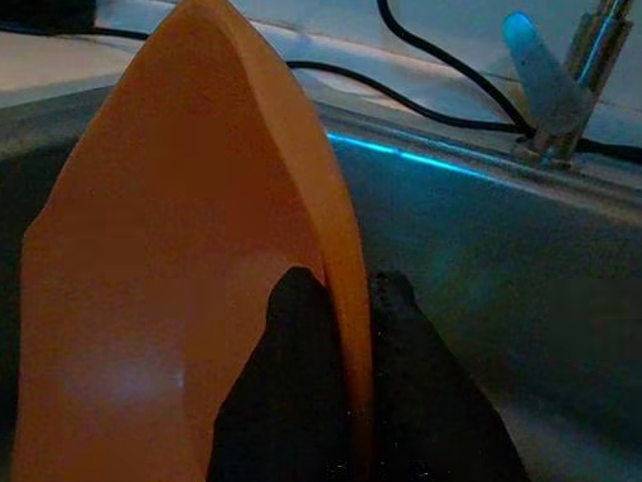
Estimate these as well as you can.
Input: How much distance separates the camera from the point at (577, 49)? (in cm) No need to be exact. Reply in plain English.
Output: The point at (577, 49) is at a depth of 31 cm.
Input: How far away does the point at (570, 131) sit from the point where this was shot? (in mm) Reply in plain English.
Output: In this image, the depth of the point at (570, 131) is roughly 297 mm.
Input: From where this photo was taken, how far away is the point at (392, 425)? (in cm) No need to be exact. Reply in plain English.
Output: The distance from the camera to the point at (392, 425) is 6 cm.
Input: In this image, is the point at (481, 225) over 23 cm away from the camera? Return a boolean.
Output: true
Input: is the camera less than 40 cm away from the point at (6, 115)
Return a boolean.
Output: true
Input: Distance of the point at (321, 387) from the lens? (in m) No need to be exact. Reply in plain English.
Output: Along the camera's viewing axis, the point at (321, 387) is 0.06 m out.
